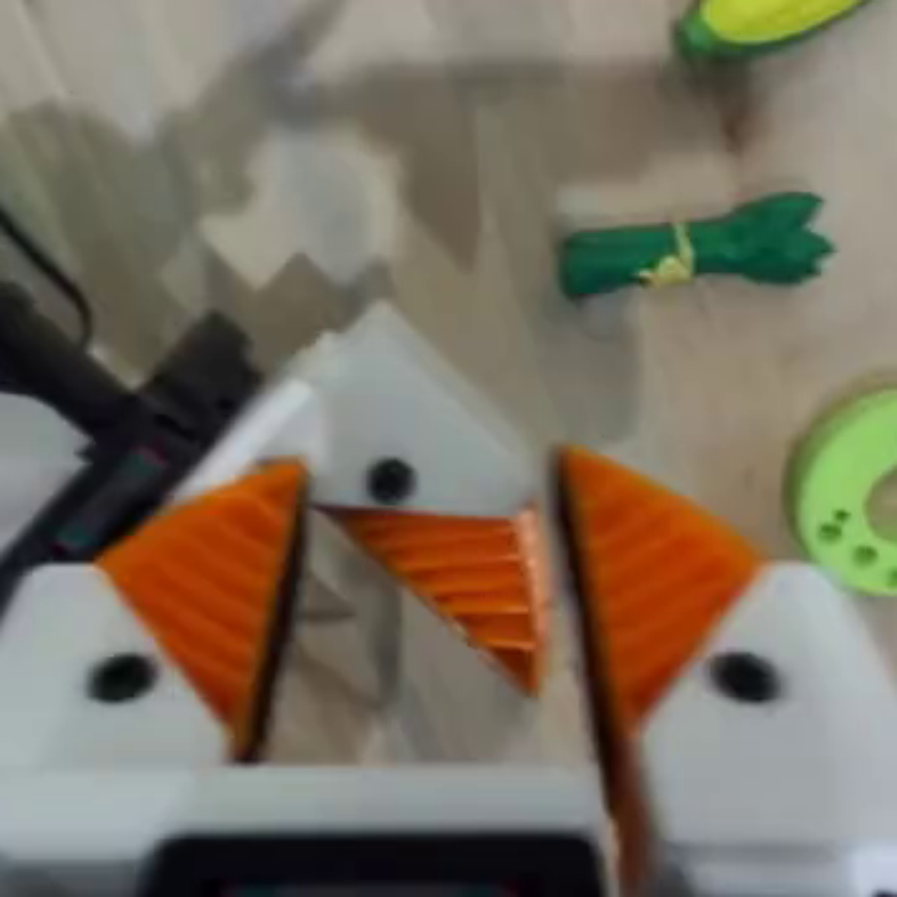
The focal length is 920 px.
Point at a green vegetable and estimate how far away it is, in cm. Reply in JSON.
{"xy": [701, 251], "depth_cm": 34.2}
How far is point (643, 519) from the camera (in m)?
0.163
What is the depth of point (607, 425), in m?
0.389
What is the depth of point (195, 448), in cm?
19.5
